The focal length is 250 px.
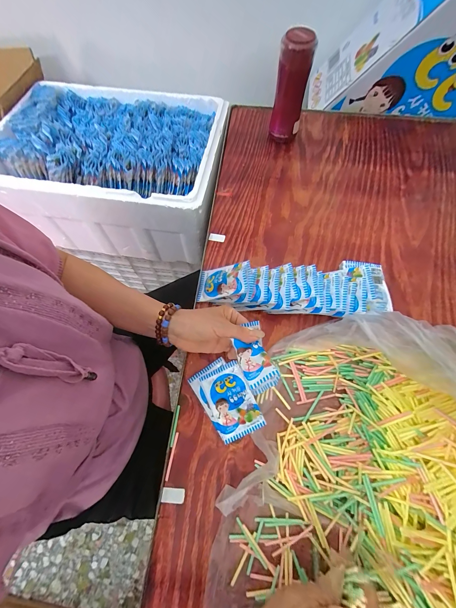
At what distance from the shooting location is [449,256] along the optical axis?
484 mm

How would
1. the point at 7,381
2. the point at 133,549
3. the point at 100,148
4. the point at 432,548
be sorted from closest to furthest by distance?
the point at 7,381 < the point at 432,548 < the point at 100,148 < the point at 133,549

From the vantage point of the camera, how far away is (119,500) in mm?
430

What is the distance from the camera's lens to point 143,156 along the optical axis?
0.621 m

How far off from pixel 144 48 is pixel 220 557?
1584mm

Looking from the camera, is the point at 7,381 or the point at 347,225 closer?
the point at 7,381

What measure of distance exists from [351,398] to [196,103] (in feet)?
2.694

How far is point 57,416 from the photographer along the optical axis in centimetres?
21.9

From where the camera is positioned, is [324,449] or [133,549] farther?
[133,549]

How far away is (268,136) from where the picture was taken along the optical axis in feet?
2.062

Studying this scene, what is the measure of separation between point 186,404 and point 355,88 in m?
0.824

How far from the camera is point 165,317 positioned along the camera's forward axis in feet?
1.091

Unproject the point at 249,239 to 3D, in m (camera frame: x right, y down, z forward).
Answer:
(0.043, -0.131, 0.503)

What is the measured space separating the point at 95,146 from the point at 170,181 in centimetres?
22.1

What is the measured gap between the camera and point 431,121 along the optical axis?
659mm

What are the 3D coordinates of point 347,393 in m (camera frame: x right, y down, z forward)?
(0.185, 0.137, 0.383)

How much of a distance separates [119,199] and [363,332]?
0.523 meters

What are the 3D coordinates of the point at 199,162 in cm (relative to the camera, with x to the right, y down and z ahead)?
(-6.7, -33.8, 59.4)

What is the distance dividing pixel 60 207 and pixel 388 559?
32.75 inches

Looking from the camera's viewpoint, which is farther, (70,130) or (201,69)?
(201,69)

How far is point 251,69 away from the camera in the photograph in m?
0.703

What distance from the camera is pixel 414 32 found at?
50.8 centimetres

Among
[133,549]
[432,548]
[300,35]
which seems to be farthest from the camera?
[133,549]
